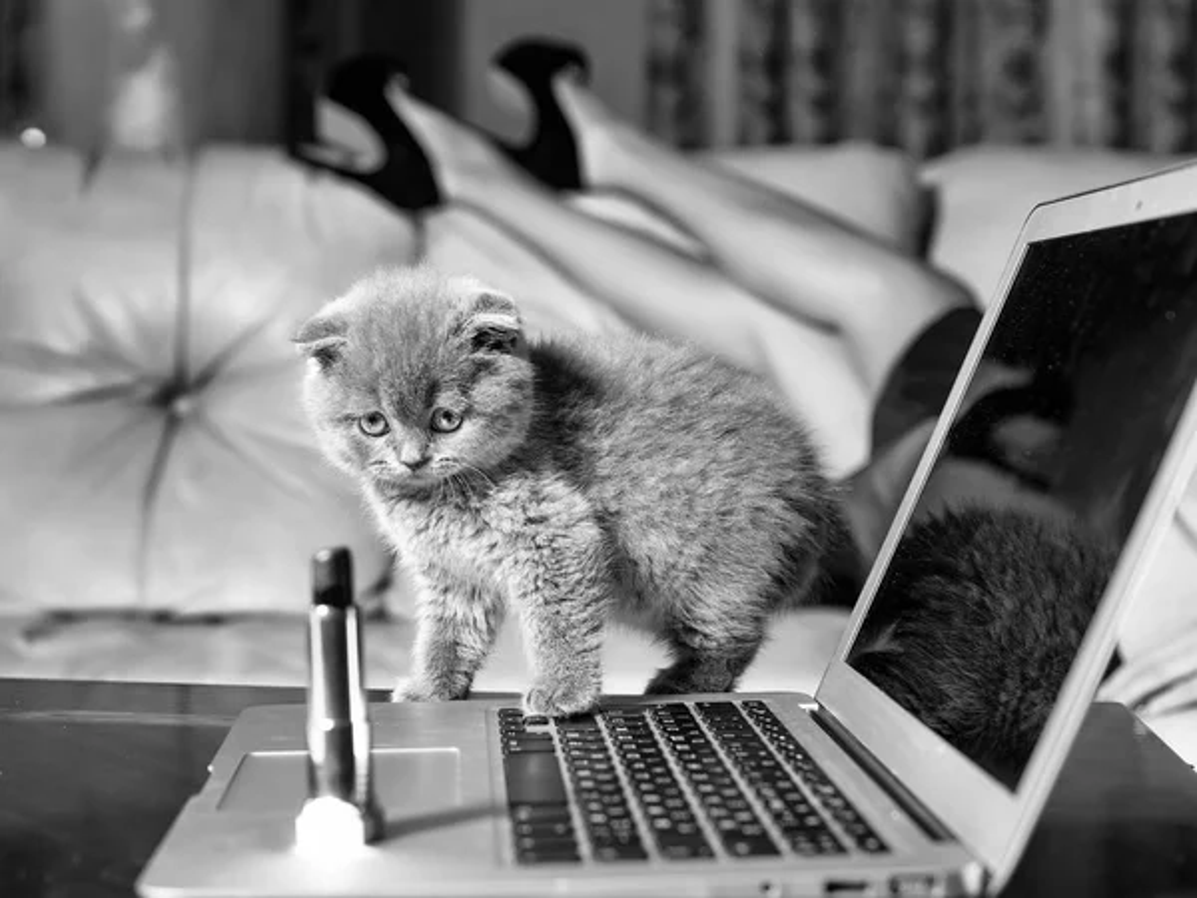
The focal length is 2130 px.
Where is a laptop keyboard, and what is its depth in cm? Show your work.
Pixel: (671, 789)
Endpoints: (503, 769), (858, 813)
Size in the image = sqrt((858 - 503)^2 + (813 - 769)^2) = 358 px
Real size: about 10.4 cm
Depth = focal length * real size / size in the image = 2130 * 10.4 / 358 = 61.9 cm
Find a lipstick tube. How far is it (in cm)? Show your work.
Pixel: (336, 713)
Endpoints: (332, 549), (340, 841)
Size in the image = sqrt((340 - 332)^2 + (841 - 549)^2) = 292 px
Real size: about 7.9 cm
Depth = focal length * real size / size in the image = 2130 * 7.9 / 292 = 57.6 cm
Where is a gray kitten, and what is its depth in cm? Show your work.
Pixel: (563, 487)
Endpoints: (296, 340), (806, 595)
Size in the image = sqrt((806 - 296)^2 + (595 - 340)^2) = 570 px
Real size: about 20.5 cm
Depth = focal length * real size / size in the image = 2130 * 20.5 / 570 = 76.6 cm
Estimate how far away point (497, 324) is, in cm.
73.5
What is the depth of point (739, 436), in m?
0.79
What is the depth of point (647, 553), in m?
0.77
